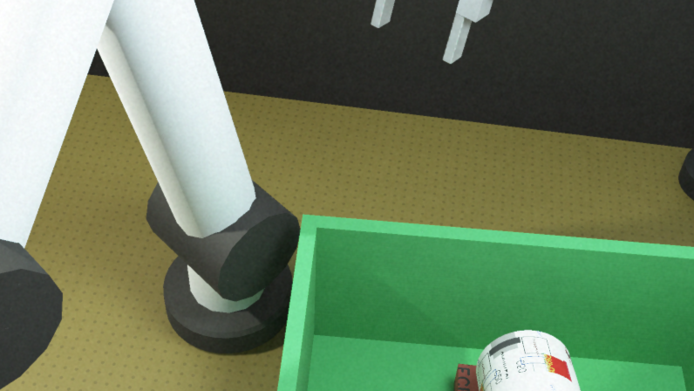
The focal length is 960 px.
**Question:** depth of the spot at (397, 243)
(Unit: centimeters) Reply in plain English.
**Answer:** It's roughly 86.6cm from the lens.

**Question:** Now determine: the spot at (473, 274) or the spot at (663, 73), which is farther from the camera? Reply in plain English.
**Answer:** That would be the spot at (663, 73).

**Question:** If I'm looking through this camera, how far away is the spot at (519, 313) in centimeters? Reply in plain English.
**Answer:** That's 92.9cm.

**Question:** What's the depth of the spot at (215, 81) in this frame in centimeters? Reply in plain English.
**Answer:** I'd say 74.4cm.

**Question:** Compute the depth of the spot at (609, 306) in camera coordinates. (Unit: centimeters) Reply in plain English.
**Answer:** It's 91.0cm away.

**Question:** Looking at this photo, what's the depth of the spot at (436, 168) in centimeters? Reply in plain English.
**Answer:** Close to 115.2cm.

